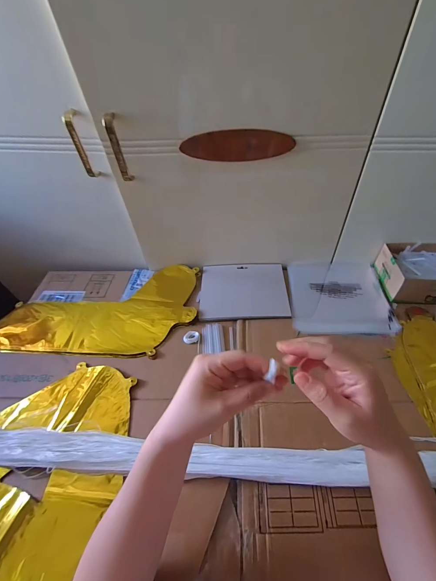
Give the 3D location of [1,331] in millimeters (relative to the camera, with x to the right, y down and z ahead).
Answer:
(-448, 91, 595)

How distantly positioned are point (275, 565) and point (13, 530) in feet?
1.112

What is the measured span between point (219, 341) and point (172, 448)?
0.942 feet

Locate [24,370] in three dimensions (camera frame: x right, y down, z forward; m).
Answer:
(-0.353, 0.152, 0.517)

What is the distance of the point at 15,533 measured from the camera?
1.143ft

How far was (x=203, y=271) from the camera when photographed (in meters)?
0.662

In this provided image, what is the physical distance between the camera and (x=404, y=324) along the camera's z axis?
51.0 cm

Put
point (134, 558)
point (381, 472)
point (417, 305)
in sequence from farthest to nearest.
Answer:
point (417, 305) > point (134, 558) > point (381, 472)

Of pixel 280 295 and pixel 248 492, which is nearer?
pixel 248 492

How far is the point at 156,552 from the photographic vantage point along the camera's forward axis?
0.271 m

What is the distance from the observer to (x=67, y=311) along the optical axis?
60.5 cm

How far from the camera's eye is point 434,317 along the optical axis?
0.531m

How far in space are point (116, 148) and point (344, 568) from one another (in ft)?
2.241

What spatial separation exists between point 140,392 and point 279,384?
0.999 ft

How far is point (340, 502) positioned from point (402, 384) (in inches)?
8.85

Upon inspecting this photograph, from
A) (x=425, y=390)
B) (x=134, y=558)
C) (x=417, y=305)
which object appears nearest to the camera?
(x=134, y=558)

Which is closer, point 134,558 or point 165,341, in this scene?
point 134,558

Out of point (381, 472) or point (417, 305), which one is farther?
point (417, 305)

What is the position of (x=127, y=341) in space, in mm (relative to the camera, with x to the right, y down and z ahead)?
(-173, 103, 532)

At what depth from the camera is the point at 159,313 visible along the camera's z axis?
577 mm

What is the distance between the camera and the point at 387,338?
1.627ft

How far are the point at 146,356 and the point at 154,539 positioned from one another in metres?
0.283

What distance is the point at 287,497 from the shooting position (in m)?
0.344
